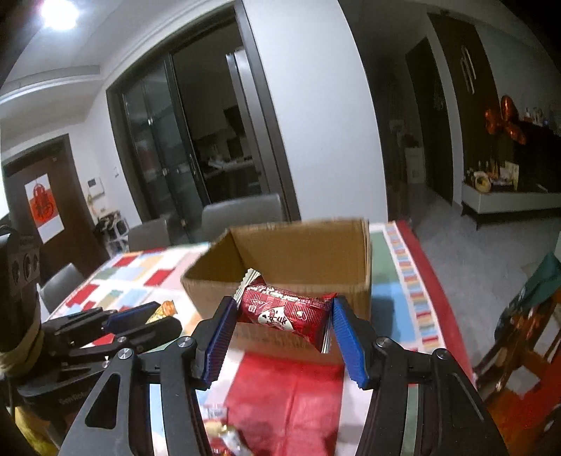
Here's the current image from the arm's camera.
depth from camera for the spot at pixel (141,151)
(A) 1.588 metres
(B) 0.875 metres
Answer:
(A)
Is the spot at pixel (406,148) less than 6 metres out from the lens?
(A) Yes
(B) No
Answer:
(A)
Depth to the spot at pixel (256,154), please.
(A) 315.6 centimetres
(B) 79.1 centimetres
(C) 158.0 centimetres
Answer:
(C)
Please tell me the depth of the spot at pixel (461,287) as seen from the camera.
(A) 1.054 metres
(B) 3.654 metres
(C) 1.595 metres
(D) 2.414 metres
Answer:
(A)
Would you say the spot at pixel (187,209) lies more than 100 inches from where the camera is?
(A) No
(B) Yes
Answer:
(A)
